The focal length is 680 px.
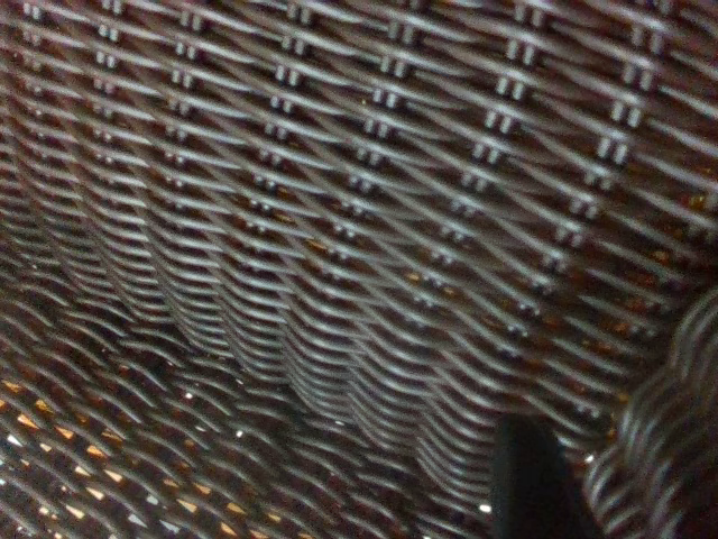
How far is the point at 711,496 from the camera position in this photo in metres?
0.116

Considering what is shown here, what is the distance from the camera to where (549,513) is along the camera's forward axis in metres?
0.091

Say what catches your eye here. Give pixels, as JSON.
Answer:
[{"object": "dark weave", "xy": [337, 225]}]

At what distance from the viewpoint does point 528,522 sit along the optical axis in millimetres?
89
